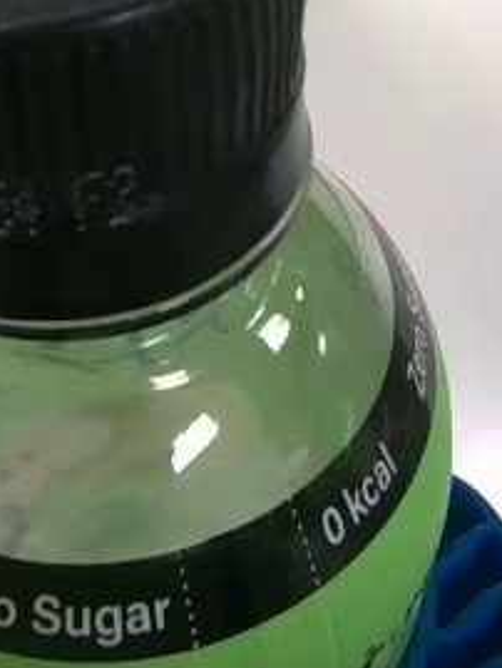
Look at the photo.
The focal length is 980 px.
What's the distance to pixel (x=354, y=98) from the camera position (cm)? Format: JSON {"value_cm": 48.3}
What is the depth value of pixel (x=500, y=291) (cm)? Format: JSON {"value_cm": 47.3}
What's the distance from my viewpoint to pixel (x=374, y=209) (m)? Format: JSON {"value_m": 0.477}
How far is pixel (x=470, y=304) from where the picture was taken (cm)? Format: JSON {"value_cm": 47.1}
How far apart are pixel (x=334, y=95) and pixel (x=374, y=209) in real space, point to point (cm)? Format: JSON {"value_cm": 6.1}
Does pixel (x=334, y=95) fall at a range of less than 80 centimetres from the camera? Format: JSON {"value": true}
